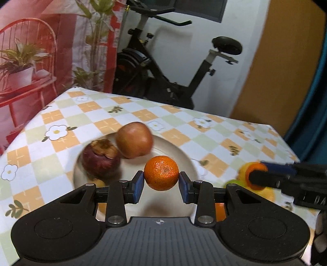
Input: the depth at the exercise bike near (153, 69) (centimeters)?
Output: The exercise bike near (153, 69) sits about 105.6 cm away.
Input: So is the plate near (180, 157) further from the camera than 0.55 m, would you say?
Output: no
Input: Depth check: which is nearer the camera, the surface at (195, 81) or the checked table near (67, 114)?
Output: It looks like the checked table near (67, 114) is nearer.
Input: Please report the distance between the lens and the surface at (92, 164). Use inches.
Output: It's 7.5 in away.
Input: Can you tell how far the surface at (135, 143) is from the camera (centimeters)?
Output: Close to 23.8 cm.
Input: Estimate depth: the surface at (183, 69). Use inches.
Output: I'd say 49.0 in.
